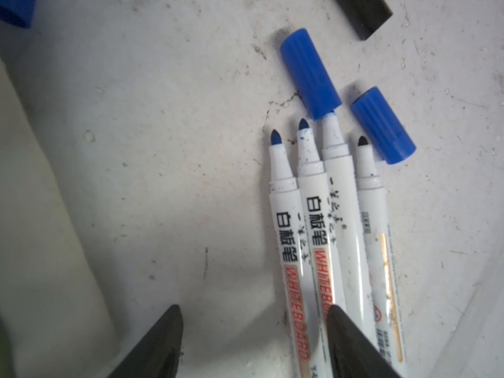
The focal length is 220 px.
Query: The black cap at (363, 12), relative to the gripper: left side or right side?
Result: right
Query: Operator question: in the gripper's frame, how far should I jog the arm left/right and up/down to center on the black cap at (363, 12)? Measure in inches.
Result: 1.9 right and 4.3 up
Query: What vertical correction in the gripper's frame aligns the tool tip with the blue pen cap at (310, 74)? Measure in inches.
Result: 3.4 up
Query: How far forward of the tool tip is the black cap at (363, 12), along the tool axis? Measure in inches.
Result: 2.4
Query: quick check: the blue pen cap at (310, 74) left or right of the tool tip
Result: right
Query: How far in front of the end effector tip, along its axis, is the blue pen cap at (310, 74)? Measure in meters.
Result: 0.043
